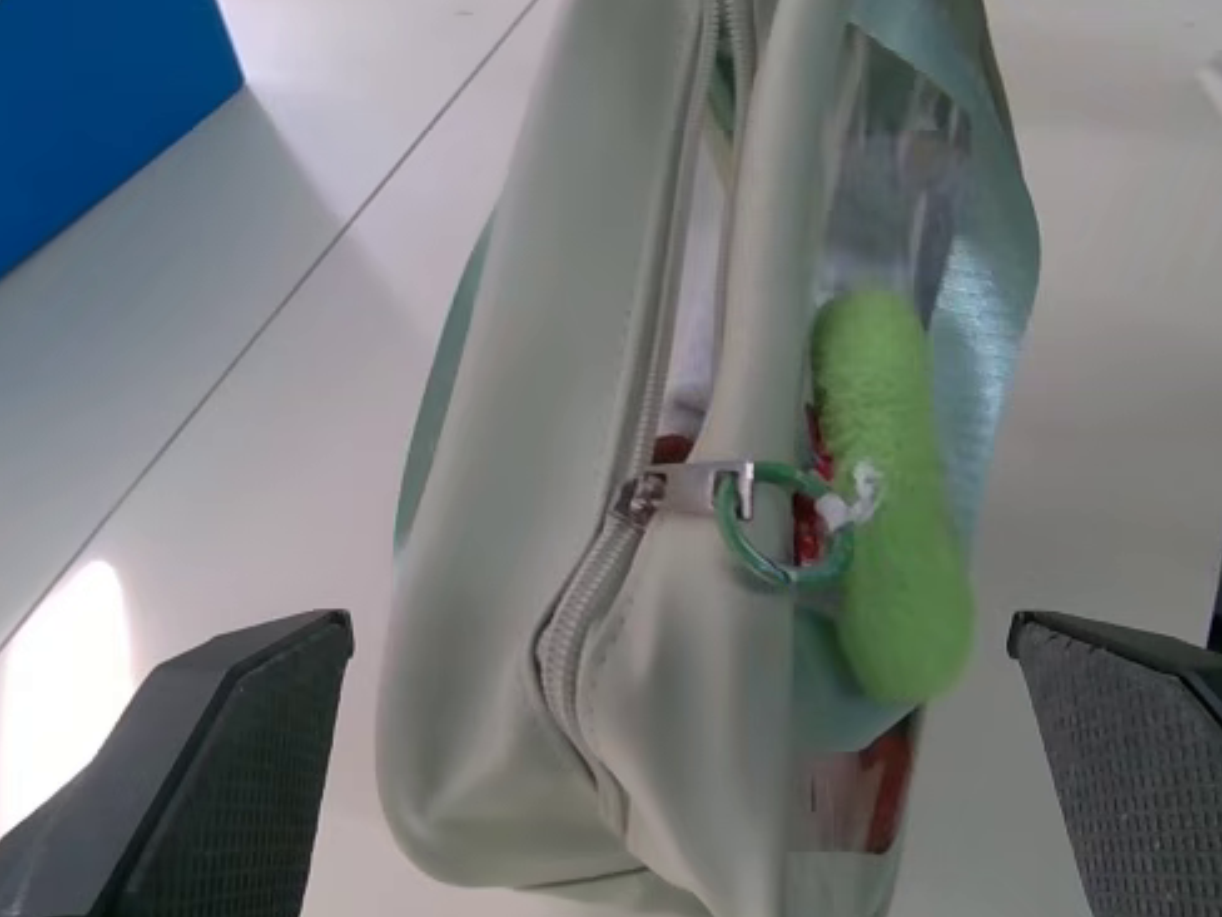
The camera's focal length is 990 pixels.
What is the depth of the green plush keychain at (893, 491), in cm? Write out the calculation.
Real span ~ 6.6 cm
Edge pixels: (874, 292), (913, 701)
Apparent span = sqrt((913 - 874)**2 + (701 - 292)**2) = 411 px
Distance = focal length * real span / apparent span = 990 * 6.6 / 411 = 15.9 cm
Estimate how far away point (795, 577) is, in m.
0.123
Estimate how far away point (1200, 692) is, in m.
0.075
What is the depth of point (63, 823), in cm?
6.4
